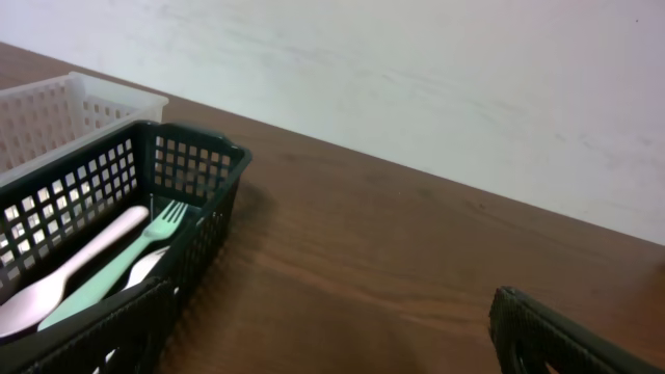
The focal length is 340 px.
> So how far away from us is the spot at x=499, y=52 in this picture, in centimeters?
49.9 centimeters.
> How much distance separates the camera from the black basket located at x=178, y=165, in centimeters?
35.5 centimeters.
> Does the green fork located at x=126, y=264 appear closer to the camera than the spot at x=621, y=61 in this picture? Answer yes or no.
Yes.
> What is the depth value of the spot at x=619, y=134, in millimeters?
527 millimeters.
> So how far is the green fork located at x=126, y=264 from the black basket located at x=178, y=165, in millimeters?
115 millimeters.
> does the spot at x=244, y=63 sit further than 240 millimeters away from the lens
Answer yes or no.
Yes.
